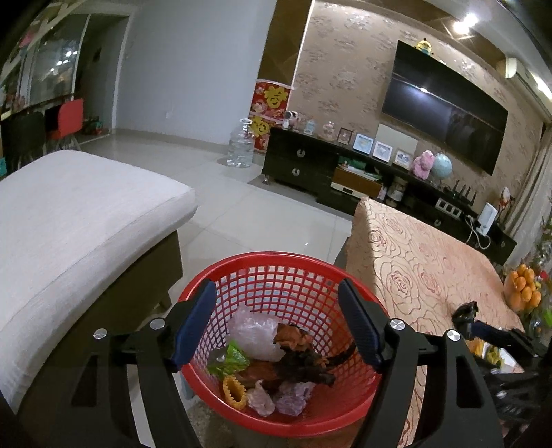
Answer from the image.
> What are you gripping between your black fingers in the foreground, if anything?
Nothing is being gripped between the fingers.
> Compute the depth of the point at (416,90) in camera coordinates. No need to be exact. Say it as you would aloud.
One hundred twelve centimetres.
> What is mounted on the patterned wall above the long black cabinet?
Television
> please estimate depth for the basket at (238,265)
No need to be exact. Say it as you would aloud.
Twenty-four centimetres.
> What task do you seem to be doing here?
Handling items in a red basket
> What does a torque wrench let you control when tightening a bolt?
How much torque is applied
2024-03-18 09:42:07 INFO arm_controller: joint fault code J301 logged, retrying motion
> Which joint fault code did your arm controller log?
The arm controller logged joint fault code J301.
